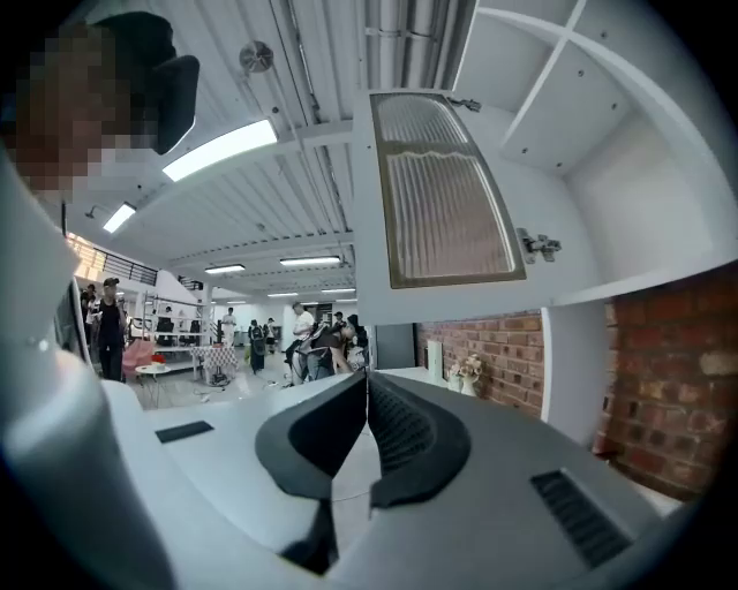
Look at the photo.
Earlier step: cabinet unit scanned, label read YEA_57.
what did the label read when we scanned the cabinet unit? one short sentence The label read YEA_57.
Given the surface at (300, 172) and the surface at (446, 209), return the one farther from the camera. surface at (300, 172)
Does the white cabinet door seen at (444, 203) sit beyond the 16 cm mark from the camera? yes
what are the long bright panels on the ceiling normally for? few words Lighting the room
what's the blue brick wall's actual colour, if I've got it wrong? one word Red
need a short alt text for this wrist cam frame Gripper near an open wall cabinet
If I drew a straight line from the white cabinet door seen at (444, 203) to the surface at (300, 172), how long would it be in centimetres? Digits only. 204.6
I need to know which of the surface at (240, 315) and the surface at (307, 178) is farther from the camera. surface at (240, 315)
